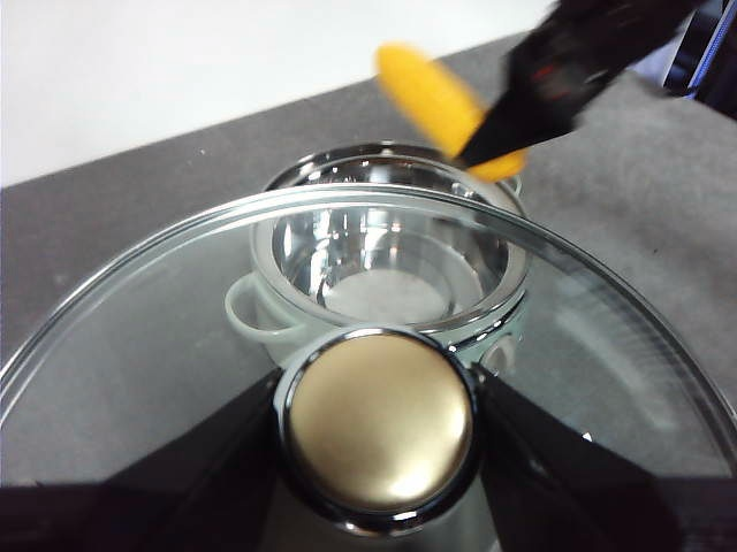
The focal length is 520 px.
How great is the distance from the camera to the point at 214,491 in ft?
0.274

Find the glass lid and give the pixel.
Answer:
(173,332)

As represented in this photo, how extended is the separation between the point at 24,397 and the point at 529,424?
0.482ft

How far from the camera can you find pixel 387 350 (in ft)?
0.360

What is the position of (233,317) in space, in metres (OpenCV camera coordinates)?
(-0.110, 0.032, 0.402)

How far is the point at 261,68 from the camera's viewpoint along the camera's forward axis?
2.523 feet

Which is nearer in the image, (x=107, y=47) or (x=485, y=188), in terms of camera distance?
(x=485, y=188)

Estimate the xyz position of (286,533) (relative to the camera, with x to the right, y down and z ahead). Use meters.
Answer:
(-0.019, 0.055, 0.112)

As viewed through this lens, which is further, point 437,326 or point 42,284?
point 42,284

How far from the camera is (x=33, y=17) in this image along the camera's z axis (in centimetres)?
56.7

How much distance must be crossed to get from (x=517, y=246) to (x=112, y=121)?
0.660 m

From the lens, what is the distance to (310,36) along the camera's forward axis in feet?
2.564

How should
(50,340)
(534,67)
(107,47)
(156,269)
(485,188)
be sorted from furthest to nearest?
1. (107,47)
2. (485,188)
3. (534,67)
4. (156,269)
5. (50,340)

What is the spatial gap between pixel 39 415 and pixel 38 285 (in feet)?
0.547

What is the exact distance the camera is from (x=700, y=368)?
0.537ft

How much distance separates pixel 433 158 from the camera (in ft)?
1.696

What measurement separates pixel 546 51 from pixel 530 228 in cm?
15.2

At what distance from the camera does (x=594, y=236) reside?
639 mm
